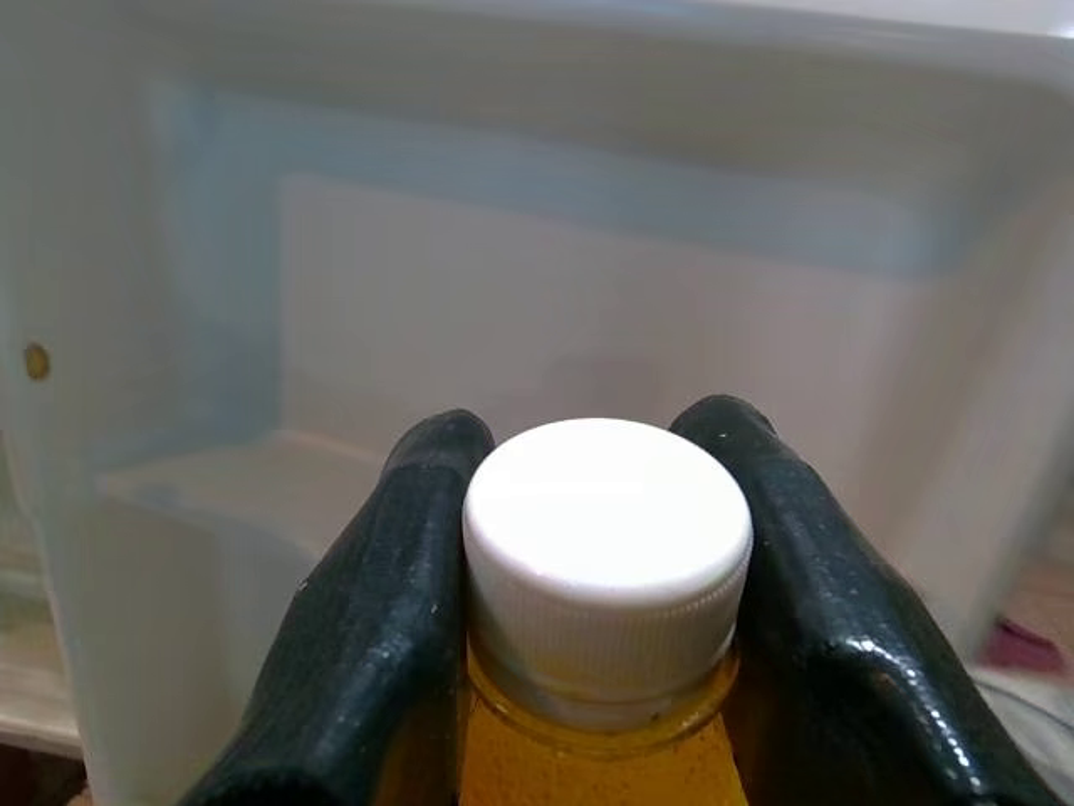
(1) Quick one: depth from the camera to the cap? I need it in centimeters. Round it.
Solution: 6 cm
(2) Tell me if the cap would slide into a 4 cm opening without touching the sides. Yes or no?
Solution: yes
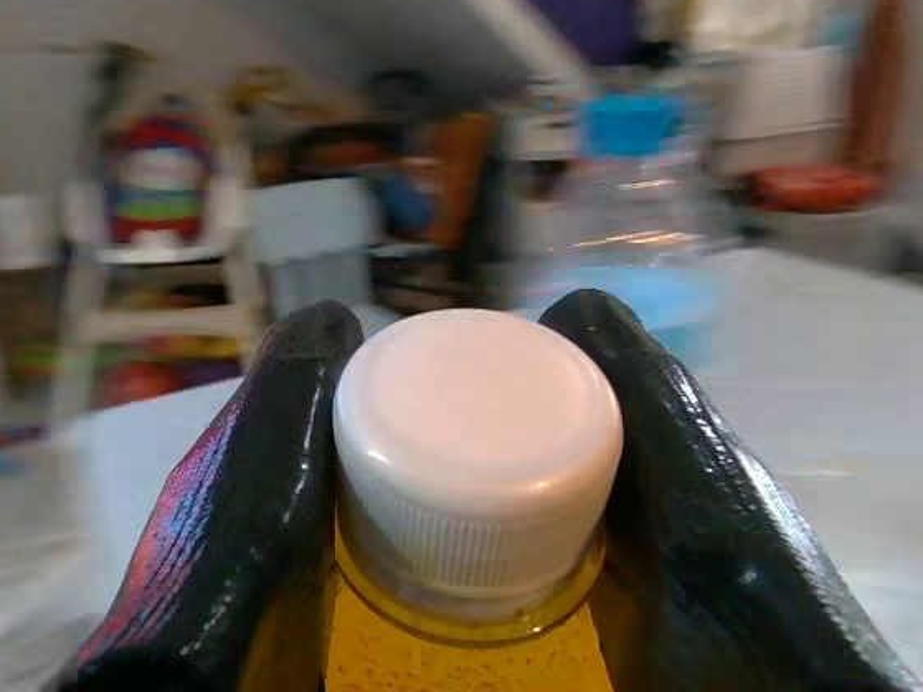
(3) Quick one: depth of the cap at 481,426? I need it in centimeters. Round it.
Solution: 6 cm
